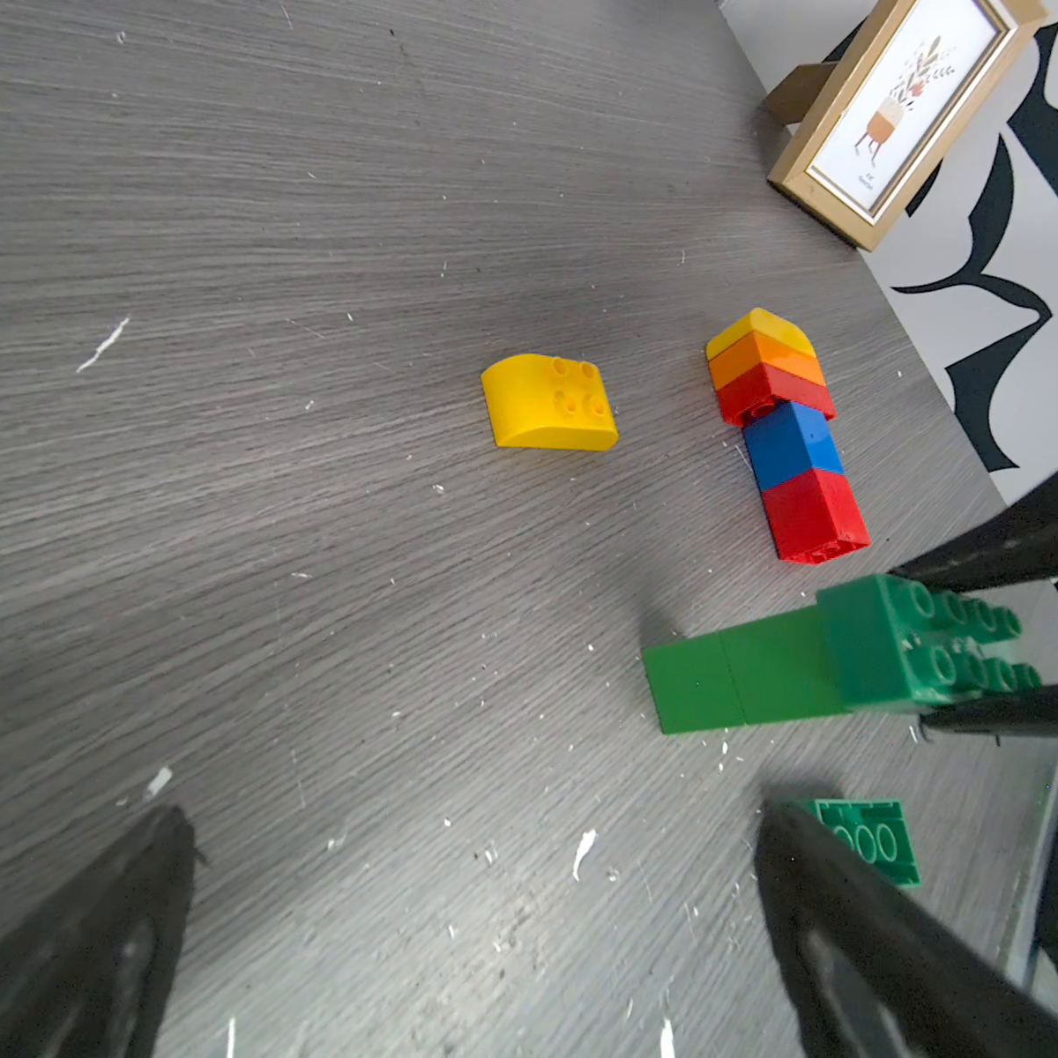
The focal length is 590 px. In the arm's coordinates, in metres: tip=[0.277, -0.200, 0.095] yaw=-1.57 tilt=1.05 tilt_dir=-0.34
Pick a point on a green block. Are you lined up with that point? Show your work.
Green block: at (693, 692)
Spot straight below the gripper: (314, 844)
Offset right in the picture: about 0.131 m
Offset up in the picture: about 0.046 m
Picture right, in the arm's axes = (cos(yaw), sin(yaw)) = (cos(-1.57), sin(-1.57)) = (0.001, -1.000)
Picture up, in the arm's axes = (-sin(yaw), cos(yaw)) = (1.000, 0.001)
Move = offset right * picture right + offset up * picture up = 0.131 * (0.001, -1.000) + 0.046 * (1.000, 0.001) = (0.046, -0.131) m
Target = tip + move = (0.277, -0.200) + (0.046, -0.131) = (0.323, -0.331) m
Length of the move = sqrt(0.046^2 + (-0.131)^2) = 0.139 m
Lined up (within 0.02 m)? 0.139 >= 0.02, so no
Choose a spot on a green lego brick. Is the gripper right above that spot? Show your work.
Green lego brick: at (917, 644)
Spot straight below the gripper: (314, 844)
Offset right in the picture: about 0.126 m
Offset up in the picture: about 0.043 m
Picture right, in the arm's axes = (cos(yaw), sin(yaw)) = (cos(-1.57), sin(-1.57)) = (0.001, -1.000)
Picture up, in the arm's axes = (-sin(yaw), cos(yaw)) = (1.000, 0.001)
Move = offset right * picture right + offset up * picture up = 0.126 * (0.001, -1.000) + 0.043 * (1.000, 0.001) = (0.043, -0.126) m
Target = tip + move = (0.277, -0.200) + (0.043, -0.126) = (0.320, -0.326) m
Length of the move = sqrt(0.043^2 + (-0.126)^2) = 0.133 m
Lined up (within 0.02 m)? 0.133 >= 0.02, so no
